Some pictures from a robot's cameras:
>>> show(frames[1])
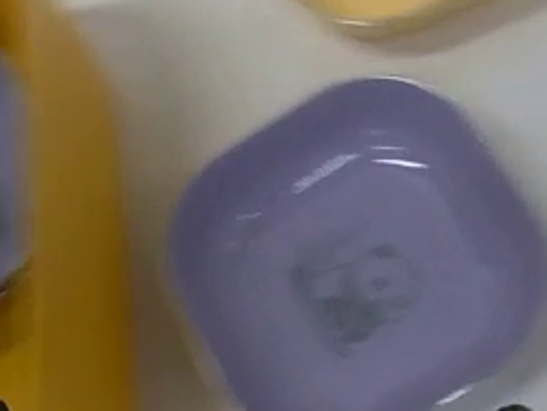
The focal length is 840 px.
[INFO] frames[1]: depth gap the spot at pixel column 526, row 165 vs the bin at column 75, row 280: 5 cm
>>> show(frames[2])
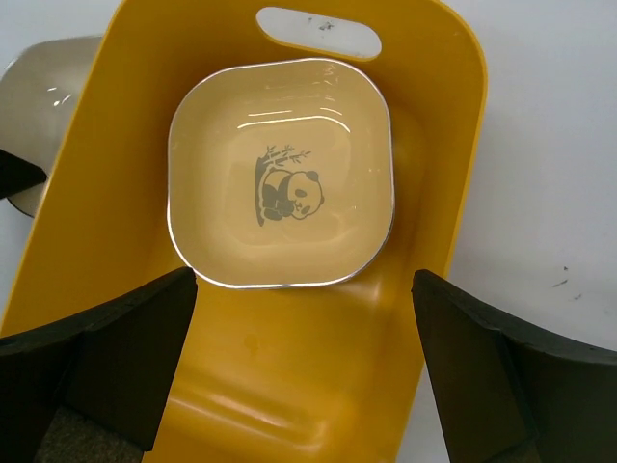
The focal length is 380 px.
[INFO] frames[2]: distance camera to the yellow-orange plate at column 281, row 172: 26 cm
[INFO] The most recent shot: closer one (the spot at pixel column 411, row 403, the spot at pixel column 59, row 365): The spot at pixel column 59, row 365
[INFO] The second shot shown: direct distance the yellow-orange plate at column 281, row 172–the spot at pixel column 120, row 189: 11 cm
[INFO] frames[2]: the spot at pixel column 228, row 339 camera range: 29 cm
